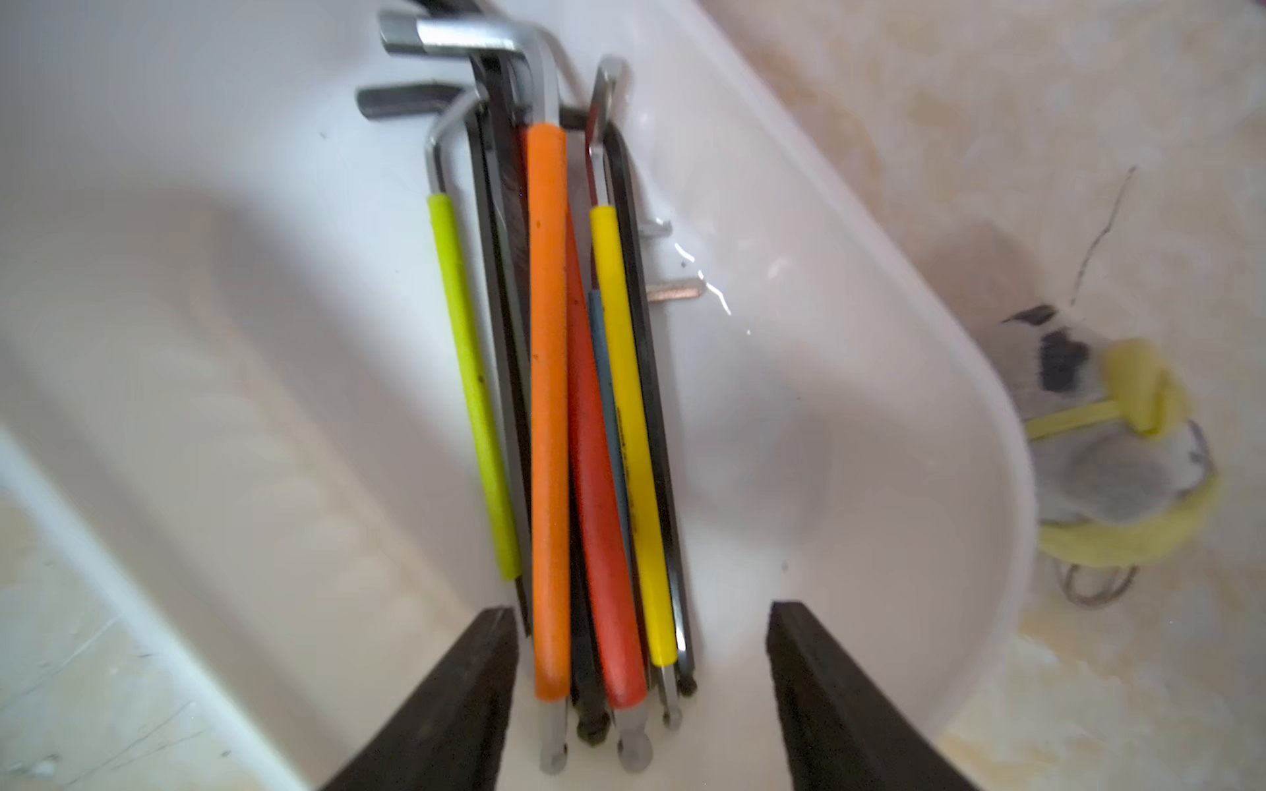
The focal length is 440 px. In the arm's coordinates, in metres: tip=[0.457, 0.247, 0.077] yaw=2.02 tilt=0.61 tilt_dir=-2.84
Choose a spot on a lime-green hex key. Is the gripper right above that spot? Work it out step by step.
Lime-green hex key: pixel (472, 97)
Where the gripper would land: (620, 585)
Offset right in the picture ≈ -0.052 m
Offset up in the picture ≈ 0.147 m
Picture right, in the arm's axes = (cos(yaw), sin(yaw)) = (cos(2.02), sin(2.02)) = (-0.434, 0.901)
Picture up, in the arm's axes = (-sin(yaw), cos(yaw)) = (-0.901, -0.434)
Move = offset right * picture right + offset up * picture up = -0.052 * (-0.434, 0.901) + 0.147 * (-0.901, -0.434) = (-0.110, -0.111) m
New position = tip + move = (0.457, 0.247) + (-0.110, -0.111) = (0.347, 0.136) m
Distance to move = sqrt((-0.110)^2 + (-0.111)^2) = 0.156 m
Lined up (within 0.02 m)? 0.156 >= 0.02, so no
